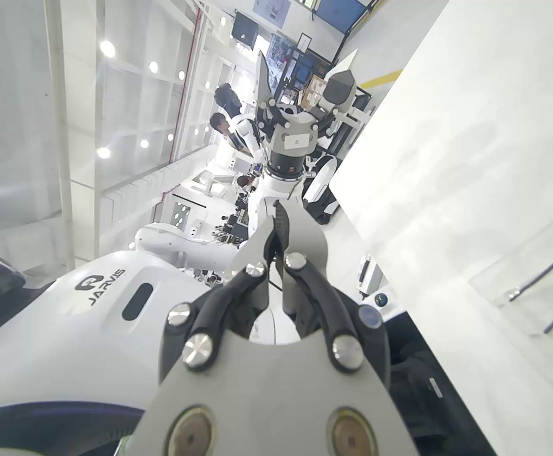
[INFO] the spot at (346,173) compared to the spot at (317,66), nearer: The spot at (346,173).
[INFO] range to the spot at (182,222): 6.01 m.
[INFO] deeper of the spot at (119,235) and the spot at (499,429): The spot at (119,235).
